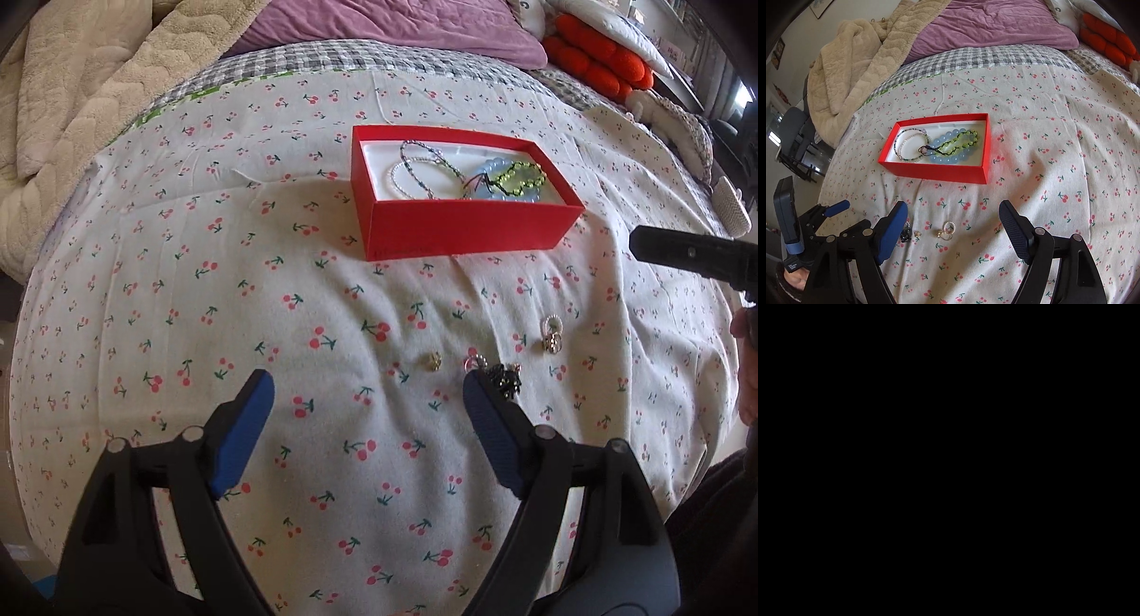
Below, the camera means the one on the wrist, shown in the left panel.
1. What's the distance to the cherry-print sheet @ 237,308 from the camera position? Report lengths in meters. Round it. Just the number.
0.18
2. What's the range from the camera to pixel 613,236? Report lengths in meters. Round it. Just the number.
0.21
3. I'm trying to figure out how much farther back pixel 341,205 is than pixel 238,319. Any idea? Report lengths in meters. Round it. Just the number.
0.06
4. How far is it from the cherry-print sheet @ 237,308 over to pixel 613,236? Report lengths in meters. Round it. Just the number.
0.35
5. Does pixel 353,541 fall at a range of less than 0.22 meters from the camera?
Yes.
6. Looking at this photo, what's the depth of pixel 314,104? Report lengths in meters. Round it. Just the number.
0.29
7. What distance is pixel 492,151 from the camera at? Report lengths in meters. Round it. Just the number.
0.22
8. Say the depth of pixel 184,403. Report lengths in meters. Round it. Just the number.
0.15
